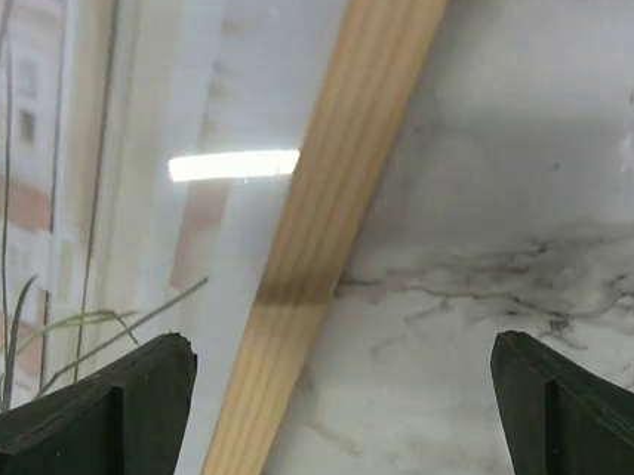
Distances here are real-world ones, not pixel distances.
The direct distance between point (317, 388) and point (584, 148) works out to 11.9 cm.
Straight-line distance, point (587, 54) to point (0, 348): 23.0 cm.
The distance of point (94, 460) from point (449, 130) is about 11.1 cm.
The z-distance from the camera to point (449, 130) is 15.1 cm.
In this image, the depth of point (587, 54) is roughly 13.4 cm.
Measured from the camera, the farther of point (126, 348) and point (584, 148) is point (126, 348).
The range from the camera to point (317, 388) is 20.4 cm.
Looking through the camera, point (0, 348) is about 23.6 cm away.
